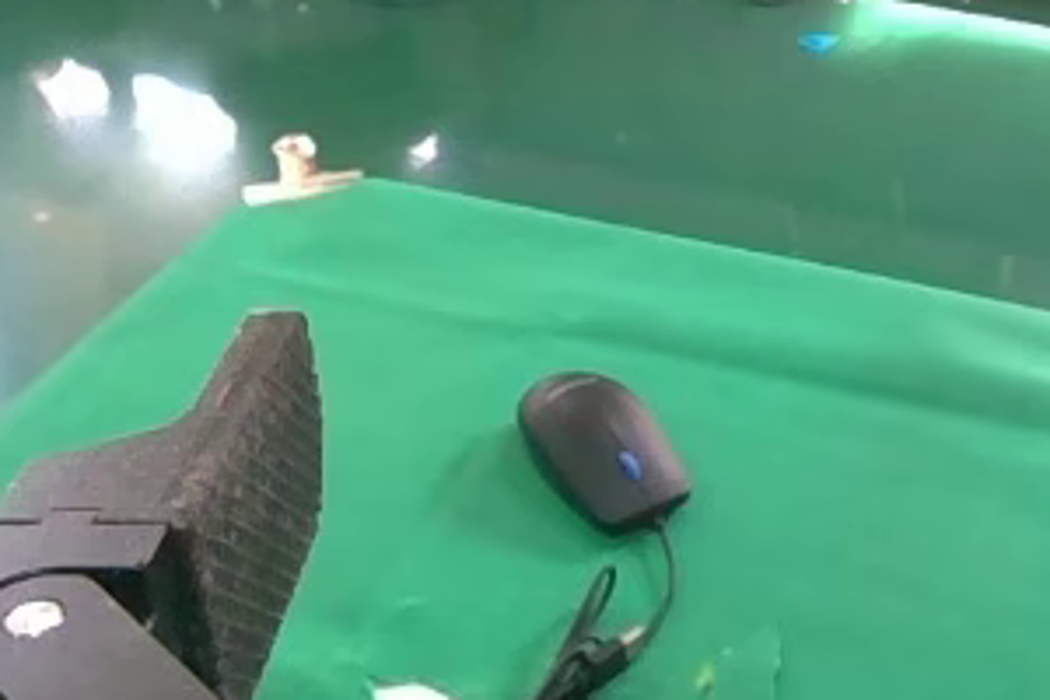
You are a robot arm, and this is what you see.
[request] The small black oval mouse width?
[reply] 61 mm
